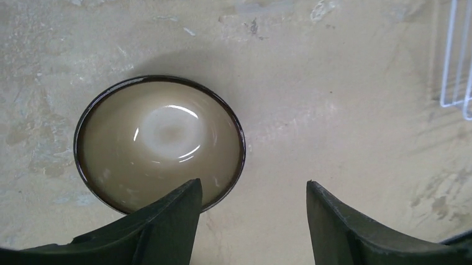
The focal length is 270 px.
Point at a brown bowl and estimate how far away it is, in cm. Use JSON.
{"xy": [159, 138], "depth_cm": 24.1}
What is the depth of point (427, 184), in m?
0.36
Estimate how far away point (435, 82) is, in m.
0.30
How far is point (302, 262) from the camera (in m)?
0.36
